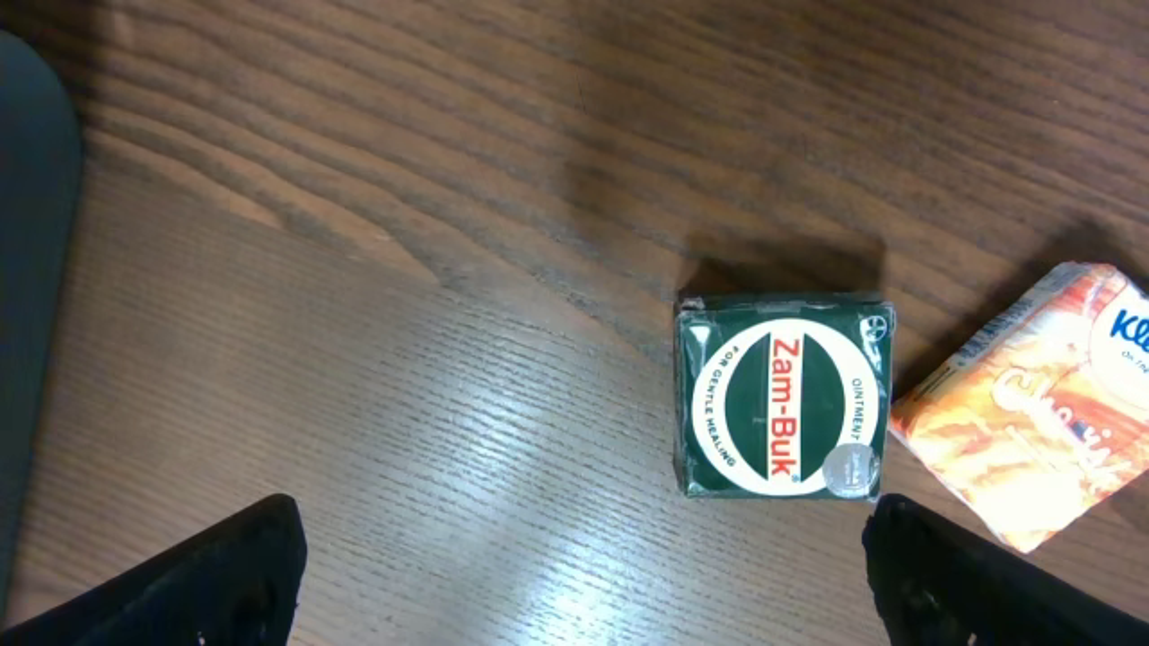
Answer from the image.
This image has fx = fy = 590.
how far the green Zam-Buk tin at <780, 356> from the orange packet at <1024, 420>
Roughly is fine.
roughly 7 centimeters
